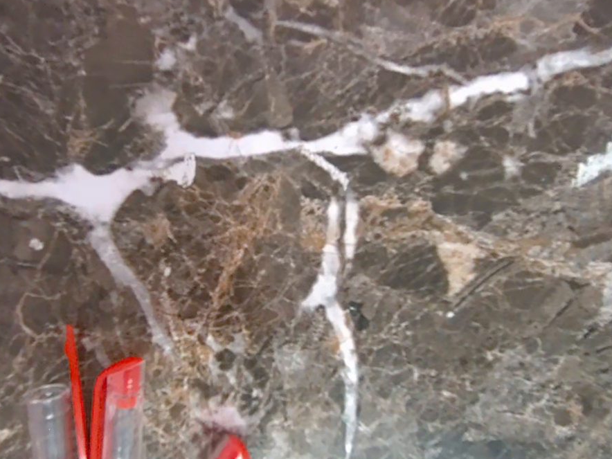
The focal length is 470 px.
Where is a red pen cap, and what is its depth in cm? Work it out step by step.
Location: (117, 397)
Endpoints: (90, 451), (145, 451)
Size in pixels = 145 − 90 = 55 px
Physical size ≈ 1.4 cm
Distance = focal length × physical size ÷ size in pixels = 470 × 1.4 ÷ 55 = 12.0 cm
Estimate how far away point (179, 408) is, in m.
0.13
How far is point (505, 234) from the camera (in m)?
0.14
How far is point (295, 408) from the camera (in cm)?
13.6
